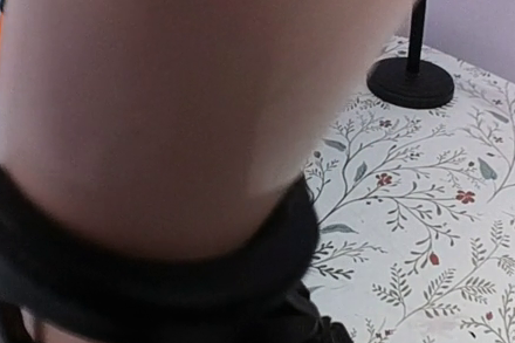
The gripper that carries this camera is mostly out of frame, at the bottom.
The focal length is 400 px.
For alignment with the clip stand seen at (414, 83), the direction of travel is right.
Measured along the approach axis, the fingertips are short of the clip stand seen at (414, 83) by 37.8 cm.
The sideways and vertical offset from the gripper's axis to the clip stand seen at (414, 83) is 17.3 cm to the right and 4.8 cm down.
